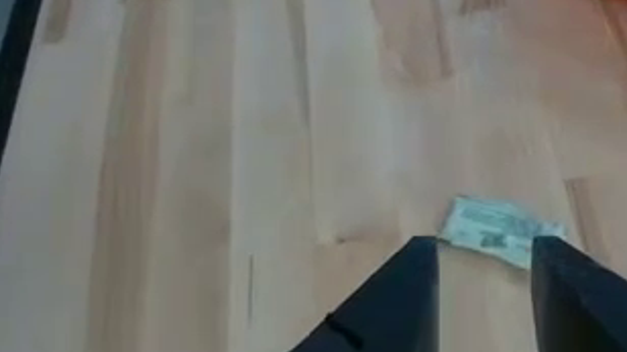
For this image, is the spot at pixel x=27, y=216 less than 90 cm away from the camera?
yes
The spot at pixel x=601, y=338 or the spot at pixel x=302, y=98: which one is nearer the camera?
the spot at pixel x=601, y=338
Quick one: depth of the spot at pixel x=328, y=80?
40.2 cm
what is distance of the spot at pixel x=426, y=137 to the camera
36.3 cm
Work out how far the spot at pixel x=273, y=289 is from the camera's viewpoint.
34.0 cm
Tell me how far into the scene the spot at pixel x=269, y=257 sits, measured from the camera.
35.0 cm
